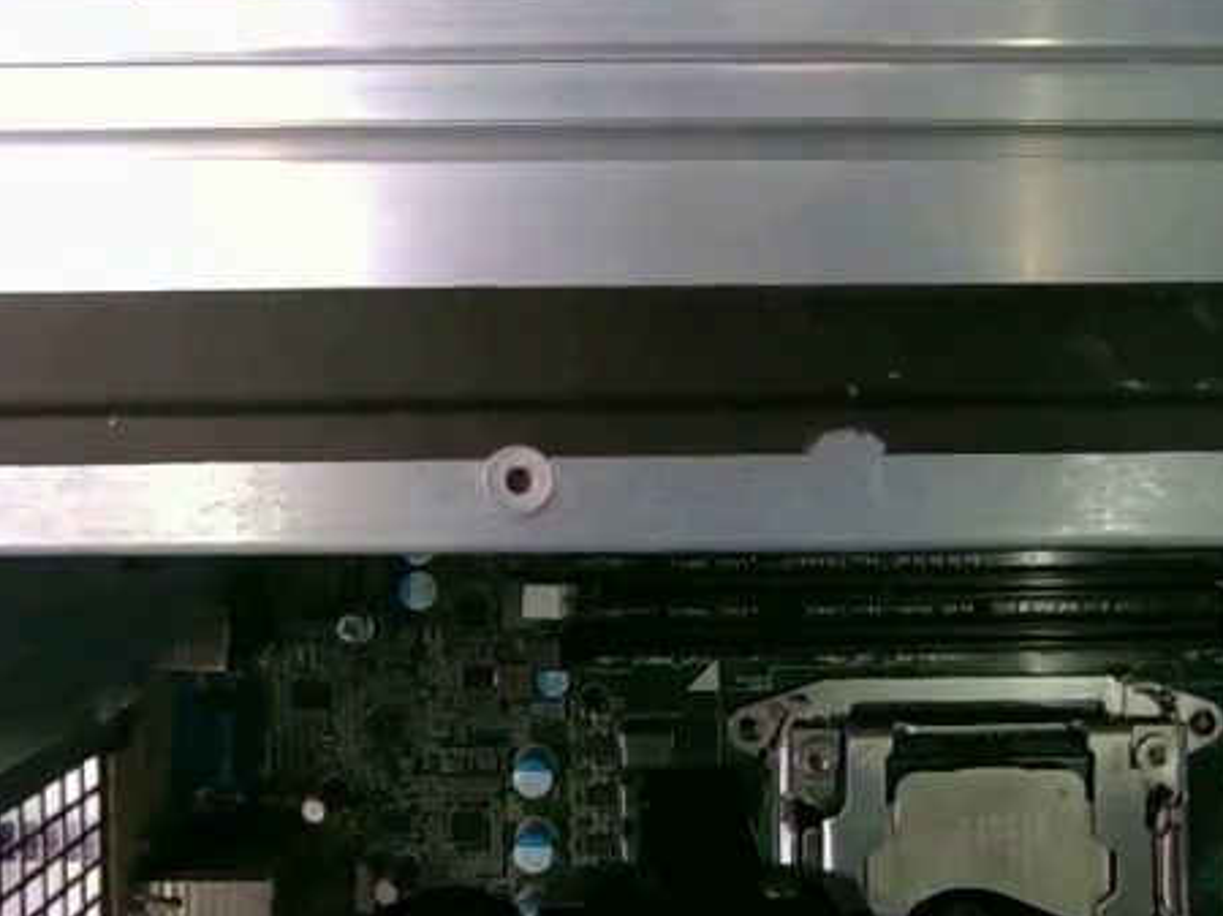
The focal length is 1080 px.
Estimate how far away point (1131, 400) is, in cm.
7.5
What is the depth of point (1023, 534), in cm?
7.5
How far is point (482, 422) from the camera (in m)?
0.076
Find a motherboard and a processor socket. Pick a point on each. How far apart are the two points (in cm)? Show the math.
Motherboard: pixel (1221, 759), depth ~ 22.3 cm
Processor socket: pixel (1028, 786), depth ~ 21.4 cm
Offset in the image plane ~ 4.4 cm
Depth offset = 22.3 - 21.4 = 0.9 cm
Straight-line distance = sqrt(offset in the image plane**2 + depth offset**2) = sqrt(4.4**2 + 0.9**2) = 4.5 cm
